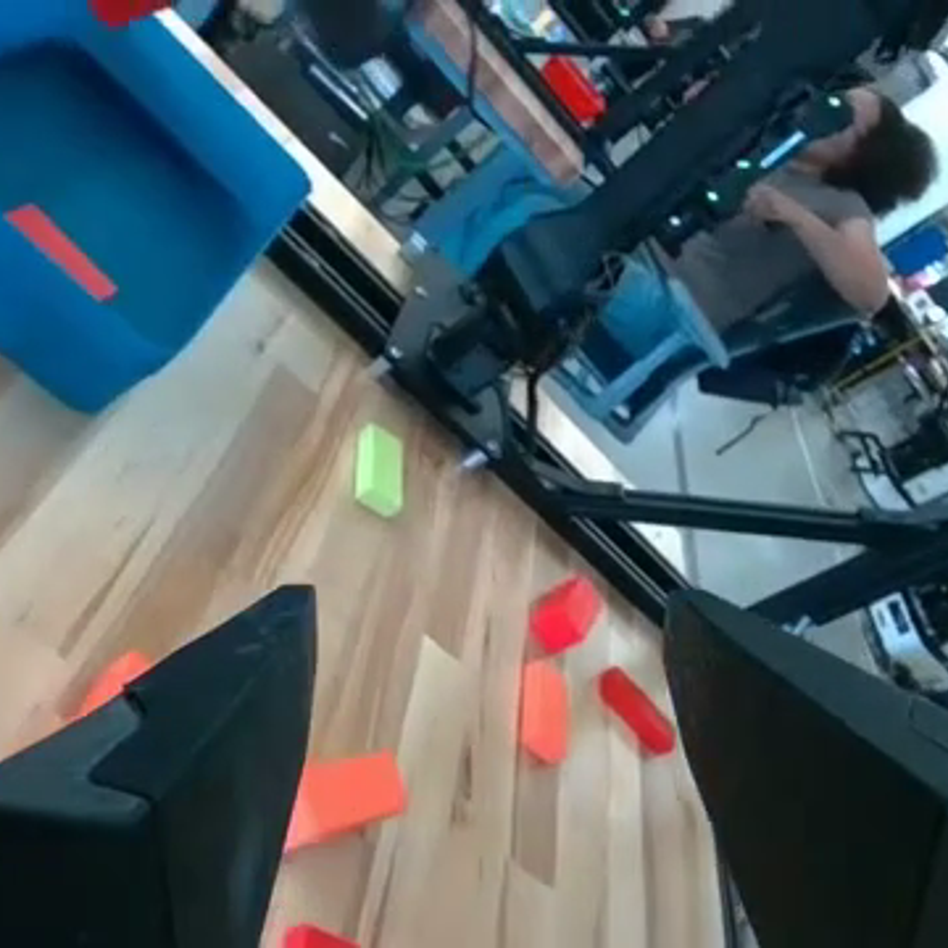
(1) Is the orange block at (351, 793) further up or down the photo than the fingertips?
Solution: down
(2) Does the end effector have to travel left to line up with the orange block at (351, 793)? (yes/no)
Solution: yes
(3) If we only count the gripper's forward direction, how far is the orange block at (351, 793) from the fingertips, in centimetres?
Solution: 21.5
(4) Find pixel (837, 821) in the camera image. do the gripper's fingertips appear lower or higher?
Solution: higher
